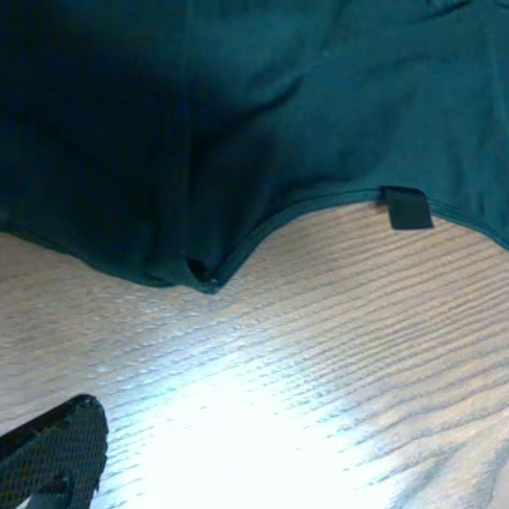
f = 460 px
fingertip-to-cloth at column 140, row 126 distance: 6 inches.
